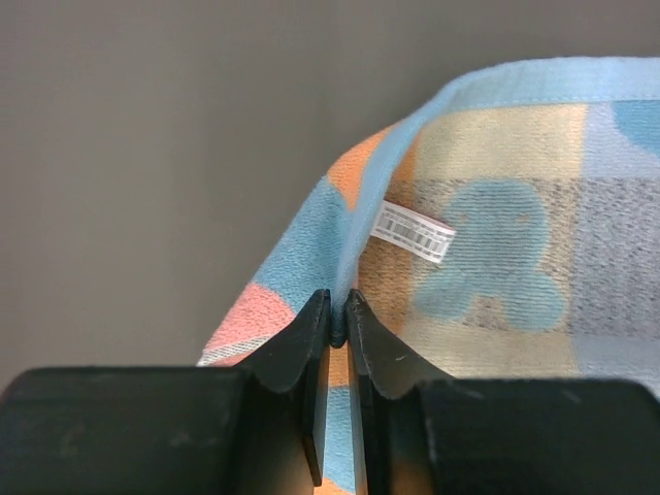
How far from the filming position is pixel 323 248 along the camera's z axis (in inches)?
6.38

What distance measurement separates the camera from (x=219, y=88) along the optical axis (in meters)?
0.17

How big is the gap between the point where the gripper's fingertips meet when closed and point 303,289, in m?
0.02

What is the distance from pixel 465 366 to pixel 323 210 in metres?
0.08

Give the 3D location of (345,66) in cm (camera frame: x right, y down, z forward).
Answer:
(0.4, -7.4, 16.3)

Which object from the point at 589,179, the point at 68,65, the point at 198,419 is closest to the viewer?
the point at 198,419

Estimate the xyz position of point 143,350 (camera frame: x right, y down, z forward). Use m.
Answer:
(-0.091, 0.048, 0.190)

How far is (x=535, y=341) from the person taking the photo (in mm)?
152

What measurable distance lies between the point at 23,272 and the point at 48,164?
56mm

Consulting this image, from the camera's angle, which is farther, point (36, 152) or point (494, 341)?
point (36, 152)

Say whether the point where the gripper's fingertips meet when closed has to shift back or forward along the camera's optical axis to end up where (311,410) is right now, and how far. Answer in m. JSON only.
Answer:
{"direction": "back", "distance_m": 0.072}

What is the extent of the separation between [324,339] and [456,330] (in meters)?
0.07

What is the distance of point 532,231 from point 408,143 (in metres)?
0.06

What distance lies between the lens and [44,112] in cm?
19.1

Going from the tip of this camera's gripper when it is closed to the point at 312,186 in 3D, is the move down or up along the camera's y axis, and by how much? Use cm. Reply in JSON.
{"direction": "up", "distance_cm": 4.5}

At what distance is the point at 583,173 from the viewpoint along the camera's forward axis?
0.14 metres

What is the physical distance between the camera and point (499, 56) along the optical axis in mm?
152

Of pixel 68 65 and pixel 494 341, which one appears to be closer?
pixel 494 341

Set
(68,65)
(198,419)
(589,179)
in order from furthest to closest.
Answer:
(68,65) > (589,179) > (198,419)

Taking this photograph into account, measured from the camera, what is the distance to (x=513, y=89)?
5.75 inches

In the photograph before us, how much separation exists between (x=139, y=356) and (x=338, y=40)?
16.8 cm

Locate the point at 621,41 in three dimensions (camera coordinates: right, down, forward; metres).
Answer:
(0.104, -0.075, 0.144)

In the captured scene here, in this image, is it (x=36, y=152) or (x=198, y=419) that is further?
(x=36, y=152)

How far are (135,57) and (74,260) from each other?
10.0 centimetres

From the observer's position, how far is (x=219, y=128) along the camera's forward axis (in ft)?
0.57

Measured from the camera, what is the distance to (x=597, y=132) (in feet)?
0.47

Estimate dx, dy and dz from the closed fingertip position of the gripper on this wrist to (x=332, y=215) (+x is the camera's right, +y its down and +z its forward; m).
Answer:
(-0.002, -0.032, 0.012)
